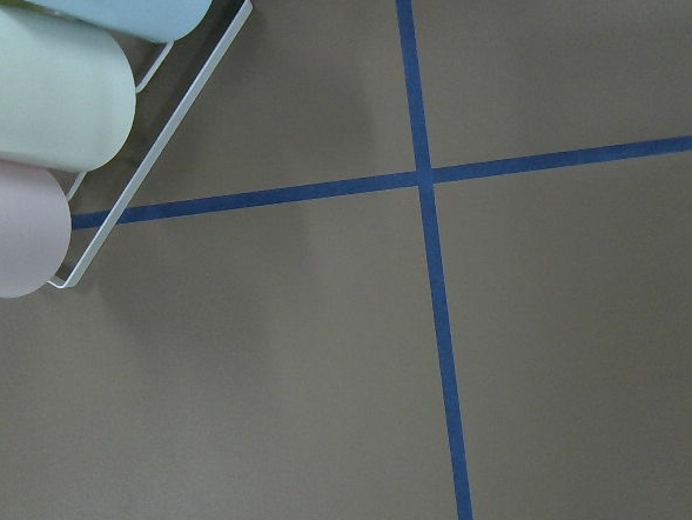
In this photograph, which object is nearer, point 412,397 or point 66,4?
point 66,4

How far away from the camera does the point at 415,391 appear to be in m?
0.367

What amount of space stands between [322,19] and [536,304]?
235mm

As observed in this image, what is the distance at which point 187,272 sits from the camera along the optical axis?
0.370 metres

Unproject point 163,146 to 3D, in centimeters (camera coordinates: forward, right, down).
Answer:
(36.7, -12.1, -7.5)

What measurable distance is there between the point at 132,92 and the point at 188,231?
113mm

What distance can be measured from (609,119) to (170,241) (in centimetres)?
30.1

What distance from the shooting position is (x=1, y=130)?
234 mm

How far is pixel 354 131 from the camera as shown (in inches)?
14.29

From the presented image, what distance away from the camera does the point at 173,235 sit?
0.370m

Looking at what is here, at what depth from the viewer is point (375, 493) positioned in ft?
1.215

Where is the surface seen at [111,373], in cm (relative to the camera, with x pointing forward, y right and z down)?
(37.5, -16.0, 7.7)

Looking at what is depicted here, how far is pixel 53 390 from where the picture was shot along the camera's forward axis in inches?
14.81

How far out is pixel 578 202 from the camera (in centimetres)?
35.9

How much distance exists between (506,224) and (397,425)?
15.4 centimetres

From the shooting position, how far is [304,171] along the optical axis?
0.365 metres

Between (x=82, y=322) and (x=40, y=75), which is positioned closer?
(x=40, y=75)

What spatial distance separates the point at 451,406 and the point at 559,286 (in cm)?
10.8

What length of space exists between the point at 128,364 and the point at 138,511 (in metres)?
0.102

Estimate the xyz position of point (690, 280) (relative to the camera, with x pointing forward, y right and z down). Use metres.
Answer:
(0.358, 0.228, 0.014)
